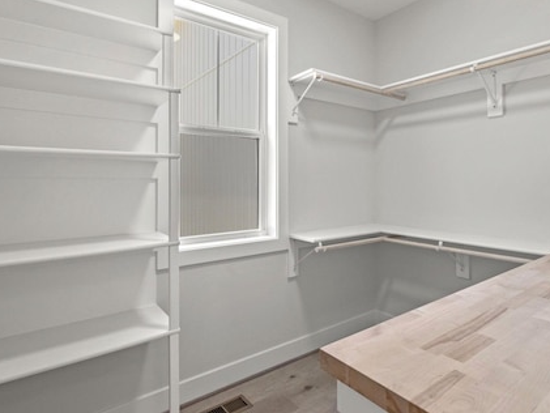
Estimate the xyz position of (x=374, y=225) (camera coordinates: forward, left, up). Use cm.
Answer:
(274, -81, -15)

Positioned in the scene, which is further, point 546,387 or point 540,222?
point 540,222

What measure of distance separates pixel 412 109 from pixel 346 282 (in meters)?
1.45

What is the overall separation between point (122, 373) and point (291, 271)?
112cm

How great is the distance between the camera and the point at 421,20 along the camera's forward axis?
2463 mm

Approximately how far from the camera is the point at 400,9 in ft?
8.52

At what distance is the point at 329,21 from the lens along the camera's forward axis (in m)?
2.51

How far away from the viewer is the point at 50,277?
1610 millimetres

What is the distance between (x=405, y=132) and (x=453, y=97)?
435 millimetres

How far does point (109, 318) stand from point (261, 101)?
1.55m

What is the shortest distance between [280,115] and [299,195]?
570 mm

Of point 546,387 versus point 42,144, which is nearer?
point 546,387

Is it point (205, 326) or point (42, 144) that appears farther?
point (205, 326)

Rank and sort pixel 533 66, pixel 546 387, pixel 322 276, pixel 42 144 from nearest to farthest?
pixel 546 387, pixel 42 144, pixel 533 66, pixel 322 276

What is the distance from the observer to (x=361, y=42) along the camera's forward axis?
2715 mm

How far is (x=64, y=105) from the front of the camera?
1.58 m

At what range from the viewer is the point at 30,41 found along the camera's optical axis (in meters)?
1.50

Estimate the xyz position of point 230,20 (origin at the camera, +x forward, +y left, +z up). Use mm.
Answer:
(2125, 272, 1177)

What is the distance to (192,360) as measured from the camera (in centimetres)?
204

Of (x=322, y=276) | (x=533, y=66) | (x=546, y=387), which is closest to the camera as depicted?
(x=546, y=387)

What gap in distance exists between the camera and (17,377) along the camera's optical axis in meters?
1.28

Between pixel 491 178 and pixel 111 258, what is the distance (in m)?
2.28

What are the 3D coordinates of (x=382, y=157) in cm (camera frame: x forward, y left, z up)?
(281, -91, 42)
